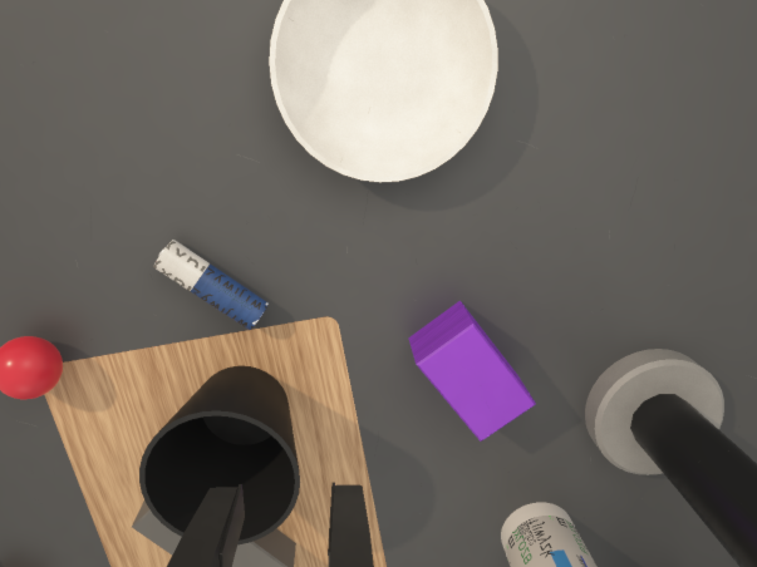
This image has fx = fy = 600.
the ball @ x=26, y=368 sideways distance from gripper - left by 7 inches
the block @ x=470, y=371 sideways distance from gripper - right by 3 inches
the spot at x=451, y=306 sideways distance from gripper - right by 3 inches
